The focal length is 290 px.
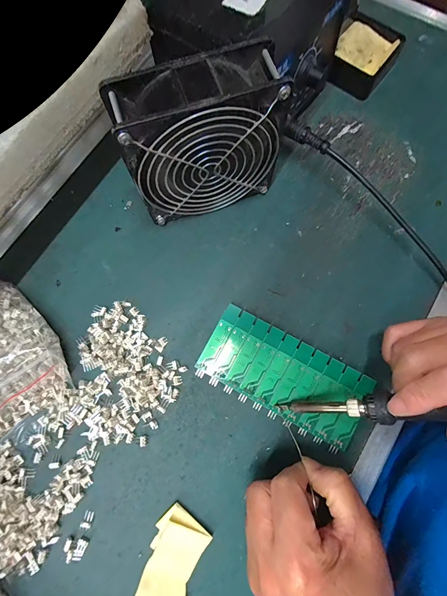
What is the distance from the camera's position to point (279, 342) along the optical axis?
25.2cm

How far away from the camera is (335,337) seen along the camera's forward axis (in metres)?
0.26

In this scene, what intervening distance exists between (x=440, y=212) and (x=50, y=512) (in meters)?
0.43

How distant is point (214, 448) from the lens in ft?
0.80

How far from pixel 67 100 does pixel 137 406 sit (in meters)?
0.24

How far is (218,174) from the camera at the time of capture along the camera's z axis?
24.0 cm

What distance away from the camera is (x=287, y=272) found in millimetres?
279

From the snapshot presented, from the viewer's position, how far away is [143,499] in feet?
0.77

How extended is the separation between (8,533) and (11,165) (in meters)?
0.26

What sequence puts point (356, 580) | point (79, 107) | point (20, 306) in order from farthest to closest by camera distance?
point (20, 306) → point (79, 107) → point (356, 580)

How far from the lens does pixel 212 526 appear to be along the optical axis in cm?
23.2

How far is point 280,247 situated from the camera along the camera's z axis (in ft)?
0.94

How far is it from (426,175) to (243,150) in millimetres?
210

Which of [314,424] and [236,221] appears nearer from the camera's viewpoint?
[314,424]

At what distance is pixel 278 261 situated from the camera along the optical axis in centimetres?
28.2

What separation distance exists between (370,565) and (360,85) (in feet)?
1.34

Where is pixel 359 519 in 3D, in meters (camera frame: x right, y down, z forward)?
(0.084, 0.137, 0.182)

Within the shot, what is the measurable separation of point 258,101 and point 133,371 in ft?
0.73

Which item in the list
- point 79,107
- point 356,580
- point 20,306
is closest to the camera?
point 356,580

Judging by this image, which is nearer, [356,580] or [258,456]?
[356,580]

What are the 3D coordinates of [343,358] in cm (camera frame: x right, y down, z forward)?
(10.6, 5.4, 26.1)

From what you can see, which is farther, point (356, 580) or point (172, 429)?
point (172, 429)

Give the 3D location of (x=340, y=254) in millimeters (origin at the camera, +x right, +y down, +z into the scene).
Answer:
(112, -42, 283)
